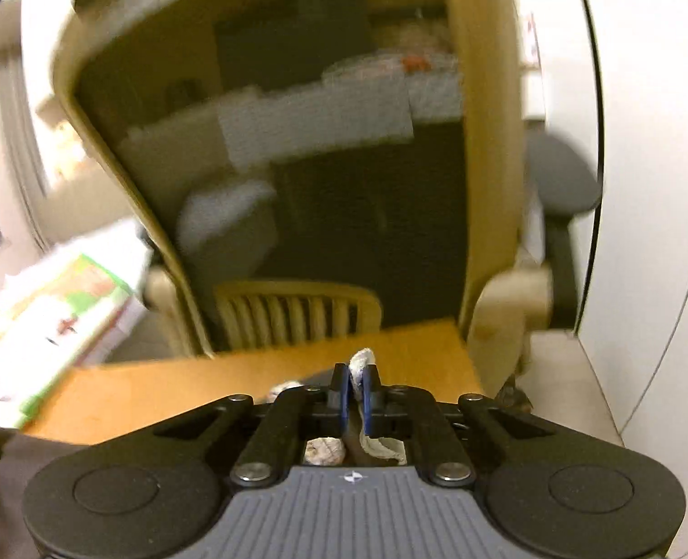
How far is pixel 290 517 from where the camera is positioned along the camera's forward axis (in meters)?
0.04

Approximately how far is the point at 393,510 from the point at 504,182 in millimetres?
230

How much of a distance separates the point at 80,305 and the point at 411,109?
2.129 ft

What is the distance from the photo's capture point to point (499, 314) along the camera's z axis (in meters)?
0.25

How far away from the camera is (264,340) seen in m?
0.35

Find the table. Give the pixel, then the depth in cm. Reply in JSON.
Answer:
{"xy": [213, 388], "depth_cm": 27.2}

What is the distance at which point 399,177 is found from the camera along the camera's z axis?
238 mm

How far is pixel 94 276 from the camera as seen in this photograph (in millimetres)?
623

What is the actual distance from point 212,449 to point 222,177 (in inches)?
10.42

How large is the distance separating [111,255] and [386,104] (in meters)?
0.84

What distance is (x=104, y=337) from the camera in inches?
16.18

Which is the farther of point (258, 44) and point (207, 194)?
point (207, 194)

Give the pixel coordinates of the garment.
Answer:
(5, 483)

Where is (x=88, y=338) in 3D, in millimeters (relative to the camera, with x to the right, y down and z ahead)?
(-374, 82, 383)

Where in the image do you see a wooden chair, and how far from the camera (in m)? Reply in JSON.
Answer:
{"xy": [300, 311], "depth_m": 0.323}

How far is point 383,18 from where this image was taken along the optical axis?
15.5 cm

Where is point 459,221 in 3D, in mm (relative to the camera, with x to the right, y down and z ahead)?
(89, -46, 248)

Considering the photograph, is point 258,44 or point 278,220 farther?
point 278,220

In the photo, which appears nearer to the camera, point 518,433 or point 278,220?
point 518,433

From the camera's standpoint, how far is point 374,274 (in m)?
0.29

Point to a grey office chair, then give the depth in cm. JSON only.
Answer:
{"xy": [563, 180], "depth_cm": 24.9}
